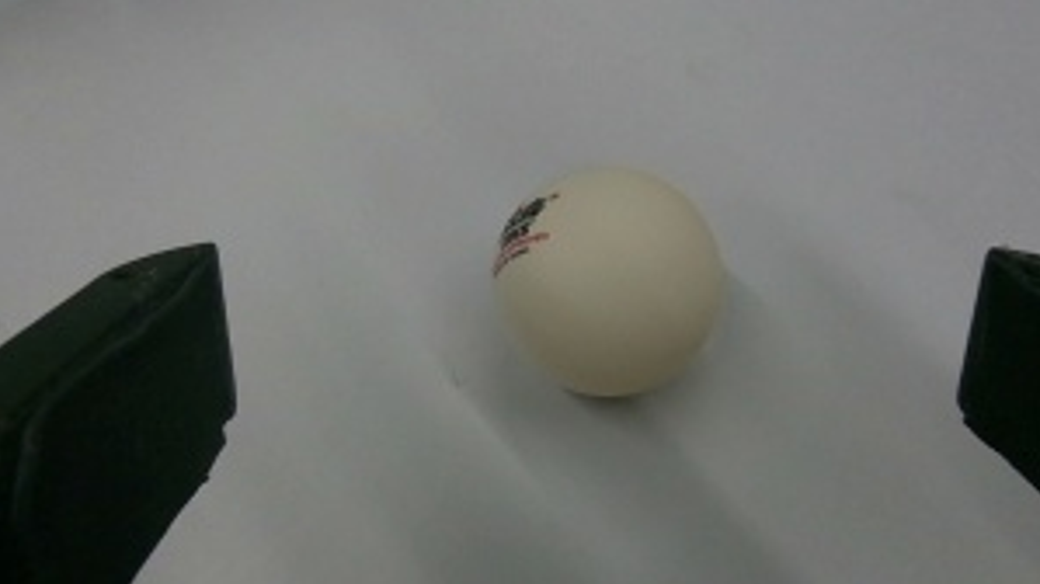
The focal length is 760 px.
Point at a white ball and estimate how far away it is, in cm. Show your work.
Position in the image: (606, 269)
Opposite edges: (560, 181), (661, 383)
Apparent span = √((661 − 560)² + (383 − 181)²) = 226 px
Real span ≈ 3.7 cm
Distance from the camera = focal length × real span / apparent span = 760 × 3.7 / 226 = 12.4 cm
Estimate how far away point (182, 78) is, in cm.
17.9
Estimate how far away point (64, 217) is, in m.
0.158
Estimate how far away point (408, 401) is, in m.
0.139
